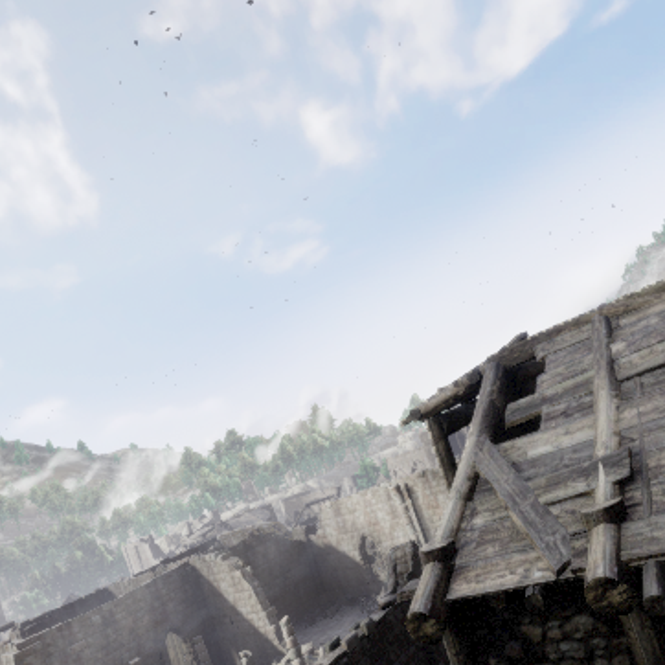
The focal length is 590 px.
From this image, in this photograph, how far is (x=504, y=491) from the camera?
8.42 meters

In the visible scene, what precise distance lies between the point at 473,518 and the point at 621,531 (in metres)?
2.48

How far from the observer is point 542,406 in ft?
32.7

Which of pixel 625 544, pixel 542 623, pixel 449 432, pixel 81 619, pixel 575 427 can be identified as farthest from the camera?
pixel 81 619

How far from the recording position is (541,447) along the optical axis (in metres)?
9.02

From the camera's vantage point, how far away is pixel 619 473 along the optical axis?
23.7 feet

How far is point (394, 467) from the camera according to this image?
256ft

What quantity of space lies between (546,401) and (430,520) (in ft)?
93.6

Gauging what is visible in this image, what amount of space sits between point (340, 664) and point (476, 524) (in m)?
10.4

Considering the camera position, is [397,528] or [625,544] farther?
[397,528]

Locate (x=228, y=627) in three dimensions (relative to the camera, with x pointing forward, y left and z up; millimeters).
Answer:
(34161, 5926, -17359)

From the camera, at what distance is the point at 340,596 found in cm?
3969

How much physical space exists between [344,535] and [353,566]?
7.39ft

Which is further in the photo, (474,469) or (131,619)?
(131,619)

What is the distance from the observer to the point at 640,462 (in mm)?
7346

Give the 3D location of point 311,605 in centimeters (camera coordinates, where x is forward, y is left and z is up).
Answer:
(4111, 136, -1956)

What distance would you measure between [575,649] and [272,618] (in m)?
28.6

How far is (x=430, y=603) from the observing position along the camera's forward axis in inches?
297

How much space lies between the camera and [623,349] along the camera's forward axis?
31.7 ft

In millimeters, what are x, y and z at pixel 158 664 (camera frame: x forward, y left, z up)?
(32309, 9368, -18303)

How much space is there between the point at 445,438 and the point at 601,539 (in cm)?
720

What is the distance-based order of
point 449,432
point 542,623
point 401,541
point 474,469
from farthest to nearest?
point 401,541 > point 449,432 > point 474,469 > point 542,623

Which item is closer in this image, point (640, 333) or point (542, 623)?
point (542, 623)
